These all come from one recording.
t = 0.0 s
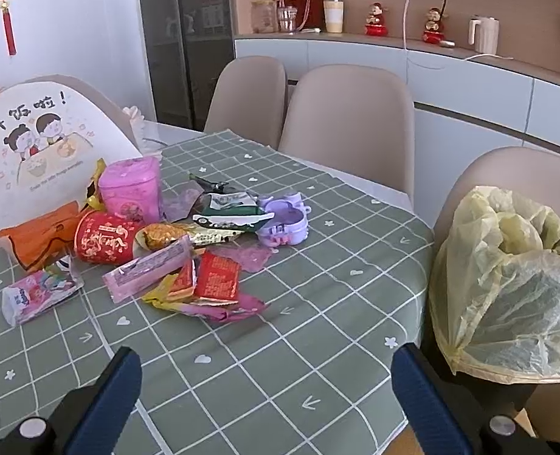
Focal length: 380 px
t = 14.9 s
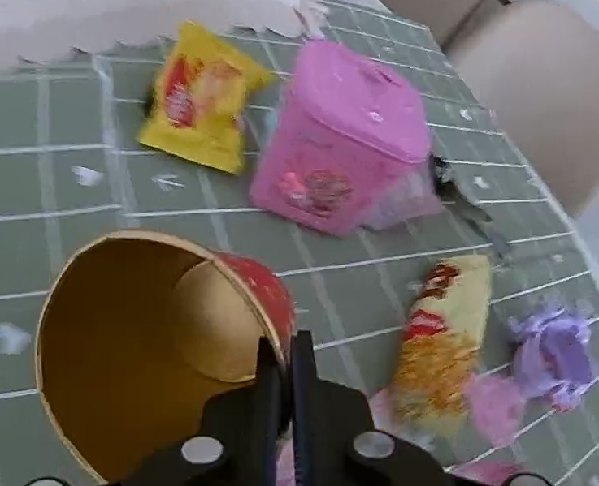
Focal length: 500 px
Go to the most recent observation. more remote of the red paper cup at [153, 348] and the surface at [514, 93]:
surface at [514, 93]
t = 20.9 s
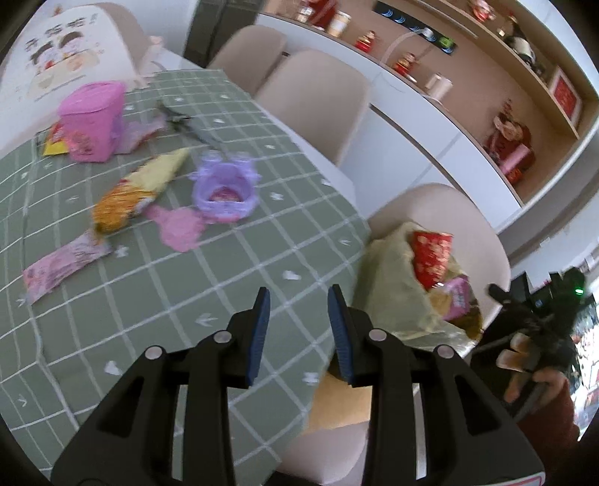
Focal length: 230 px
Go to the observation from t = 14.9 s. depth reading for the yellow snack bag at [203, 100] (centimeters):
32.3
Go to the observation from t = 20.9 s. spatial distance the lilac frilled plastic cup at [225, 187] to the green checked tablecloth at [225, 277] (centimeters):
10.5
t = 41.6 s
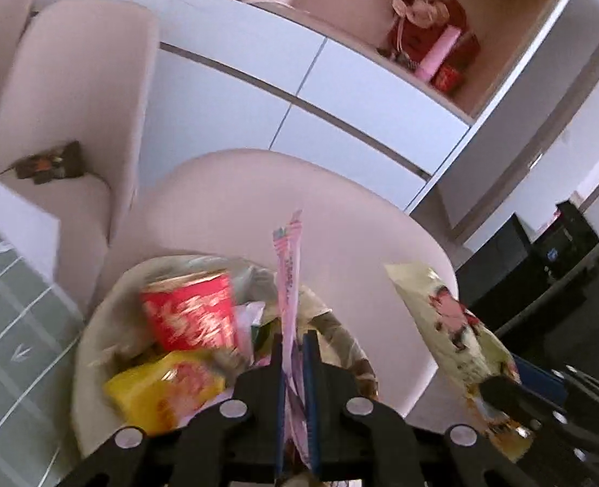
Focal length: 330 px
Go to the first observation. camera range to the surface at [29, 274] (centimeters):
43.6
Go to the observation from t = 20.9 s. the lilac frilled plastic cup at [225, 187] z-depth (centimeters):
25.1
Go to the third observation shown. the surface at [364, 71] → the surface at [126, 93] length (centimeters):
89.9
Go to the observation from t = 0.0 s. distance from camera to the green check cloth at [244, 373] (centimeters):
31.2
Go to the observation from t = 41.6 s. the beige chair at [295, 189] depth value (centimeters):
29.2
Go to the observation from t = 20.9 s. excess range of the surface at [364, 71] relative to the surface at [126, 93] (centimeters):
48.1
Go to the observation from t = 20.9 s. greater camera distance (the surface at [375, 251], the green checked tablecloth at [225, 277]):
surface at [375, 251]
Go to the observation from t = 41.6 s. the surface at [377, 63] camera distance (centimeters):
69.7
